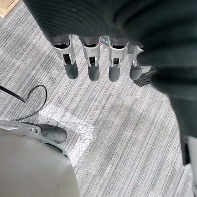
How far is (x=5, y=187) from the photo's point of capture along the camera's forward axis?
0.356 feet

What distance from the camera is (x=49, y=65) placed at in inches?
23.37

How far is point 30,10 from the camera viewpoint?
3.00 inches

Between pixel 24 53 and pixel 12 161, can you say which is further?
pixel 24 53

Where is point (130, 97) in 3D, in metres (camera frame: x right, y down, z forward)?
(0.159, -0.005, 0.657)

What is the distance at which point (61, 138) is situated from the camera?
0.568m

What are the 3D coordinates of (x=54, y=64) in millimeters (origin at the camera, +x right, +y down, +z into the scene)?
(-182, -145, 599)

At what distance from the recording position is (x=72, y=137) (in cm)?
58.5

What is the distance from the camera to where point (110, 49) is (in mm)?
141

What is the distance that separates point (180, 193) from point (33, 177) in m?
0.837

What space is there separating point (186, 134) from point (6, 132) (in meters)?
0.193

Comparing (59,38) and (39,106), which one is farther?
(39,106)

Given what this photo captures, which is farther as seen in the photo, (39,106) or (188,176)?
(188,176)

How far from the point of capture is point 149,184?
64.1 cm

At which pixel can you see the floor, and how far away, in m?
[118, 137], 0.626 m

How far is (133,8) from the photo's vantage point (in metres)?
0.051

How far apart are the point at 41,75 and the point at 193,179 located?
60.5 cm

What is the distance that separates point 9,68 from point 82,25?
601mm
